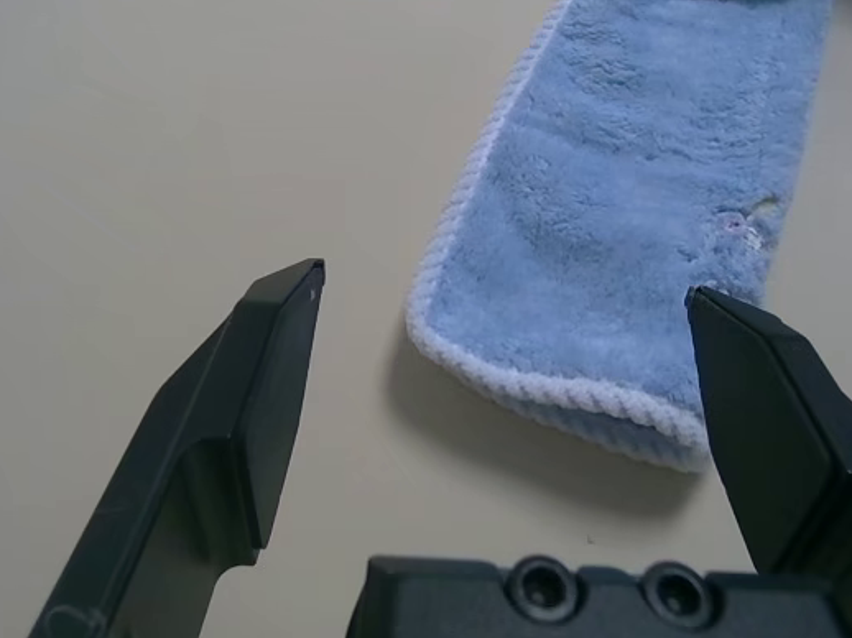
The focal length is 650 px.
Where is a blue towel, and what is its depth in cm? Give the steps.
Location: (627, 180)
Endpoints: (502, 96), (792, 190)
Span in pixels = √((792 - 502)² + (190 - 96)²) = 305 px
Actual span ≈ 11.3 cm
Distance from the camera = focal length × actual span / span in pixels = 650 × 11.3 / 305 = 24.1 cm
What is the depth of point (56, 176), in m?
0.28
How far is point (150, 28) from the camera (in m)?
0.32
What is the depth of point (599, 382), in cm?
18.0
